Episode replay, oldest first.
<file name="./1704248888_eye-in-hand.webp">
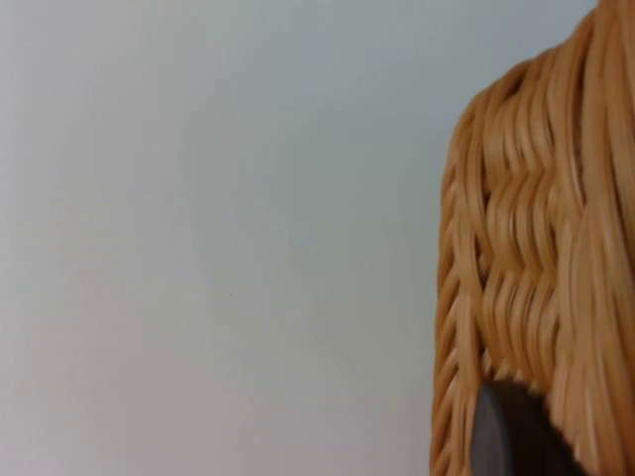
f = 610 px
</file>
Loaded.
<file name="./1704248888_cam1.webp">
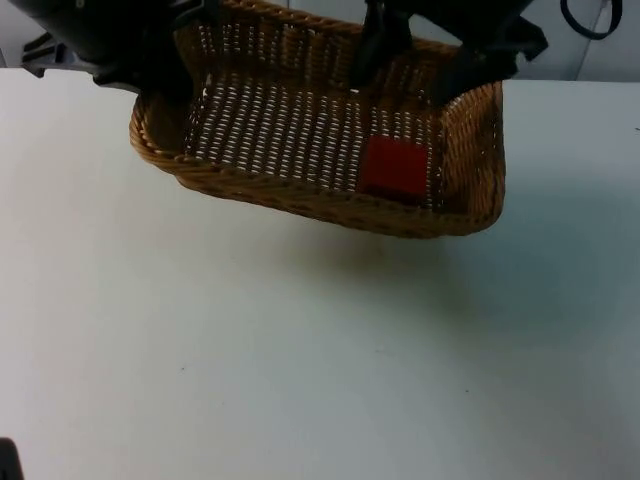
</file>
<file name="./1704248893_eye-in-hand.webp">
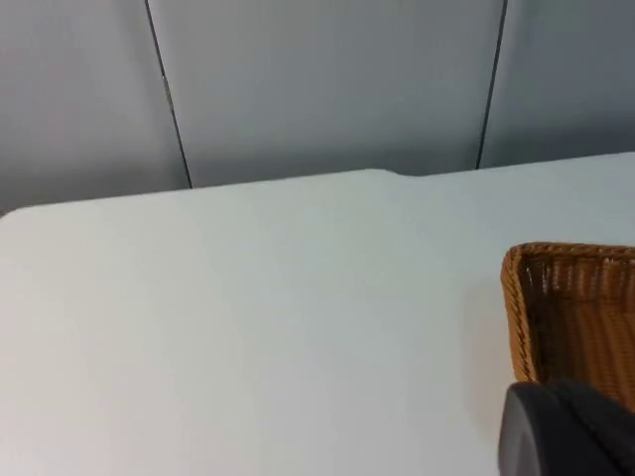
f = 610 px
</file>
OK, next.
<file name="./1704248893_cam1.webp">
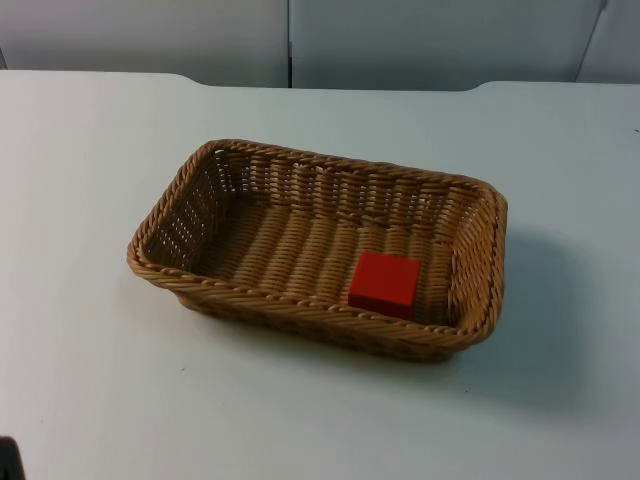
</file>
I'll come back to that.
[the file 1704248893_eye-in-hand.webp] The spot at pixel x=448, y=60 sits 742 mm from the camera.
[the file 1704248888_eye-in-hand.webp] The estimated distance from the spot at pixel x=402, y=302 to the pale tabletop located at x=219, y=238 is 88 mm.
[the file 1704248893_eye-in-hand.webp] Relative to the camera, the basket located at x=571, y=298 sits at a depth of 599 mm.
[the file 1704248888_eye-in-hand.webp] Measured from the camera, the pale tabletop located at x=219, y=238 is 254 mm away.
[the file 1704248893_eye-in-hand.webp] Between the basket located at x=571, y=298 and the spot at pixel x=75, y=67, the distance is 598 mm.
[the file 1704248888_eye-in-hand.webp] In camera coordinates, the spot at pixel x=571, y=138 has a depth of 89 mm.
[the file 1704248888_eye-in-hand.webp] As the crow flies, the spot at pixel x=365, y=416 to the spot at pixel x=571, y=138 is 196 mm.
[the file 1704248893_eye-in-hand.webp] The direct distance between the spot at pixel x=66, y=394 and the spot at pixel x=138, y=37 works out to 395 mm.
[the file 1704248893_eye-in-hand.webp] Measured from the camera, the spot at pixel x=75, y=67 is 711 mm away.
